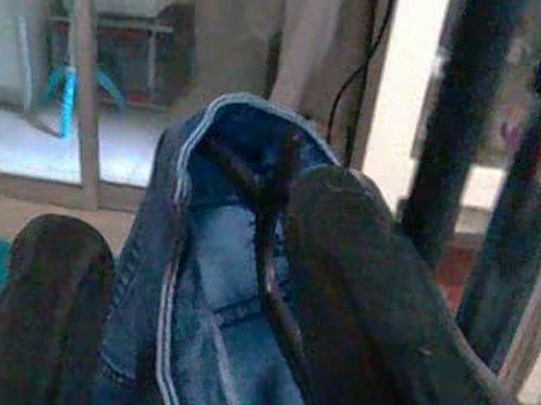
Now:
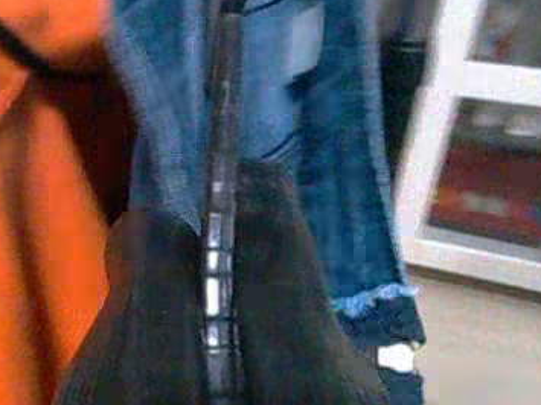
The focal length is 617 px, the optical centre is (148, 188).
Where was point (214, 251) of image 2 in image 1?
moved
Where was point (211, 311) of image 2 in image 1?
moved
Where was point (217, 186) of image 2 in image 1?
moved
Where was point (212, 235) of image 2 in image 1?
moved
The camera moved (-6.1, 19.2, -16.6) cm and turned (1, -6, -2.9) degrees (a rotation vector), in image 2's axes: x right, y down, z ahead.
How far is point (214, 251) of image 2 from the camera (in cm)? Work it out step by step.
Same point in image 1: it moved, so can't triangulate
Depth by eye ≈ 7.2 cm
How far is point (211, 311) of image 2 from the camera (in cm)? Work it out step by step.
Same point in image 1: it moved, so can't triangulate
Depth by eye ≈ 6.7 cm
